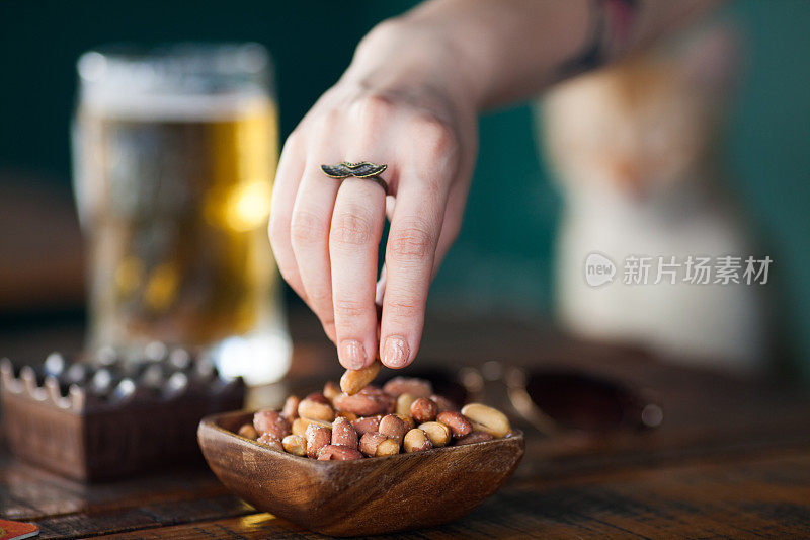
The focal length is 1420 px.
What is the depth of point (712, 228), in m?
0.981
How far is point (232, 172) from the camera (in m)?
0.815
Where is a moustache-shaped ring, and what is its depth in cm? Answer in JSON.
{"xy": [356, 172], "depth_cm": 53.4}
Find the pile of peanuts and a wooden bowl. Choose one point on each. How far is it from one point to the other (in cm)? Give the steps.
Pile of peanuts: at (372, 419), depth: about 51.2 cm
Wooden bowl: at (358, 481), depth: about 48.5 cm
Difference in the image plane: about 1.9 cm
Depth difference = 51.2 - 48.5 = 2.7 cm
Distance = sqrt(difference in the image plane^2 + depth difference^2) = sqrt(1.9^2 + 2.7^2) = 3.3 cm
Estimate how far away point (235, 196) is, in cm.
81.6
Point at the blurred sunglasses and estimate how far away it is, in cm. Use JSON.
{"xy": [566, 399], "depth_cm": 68.4}
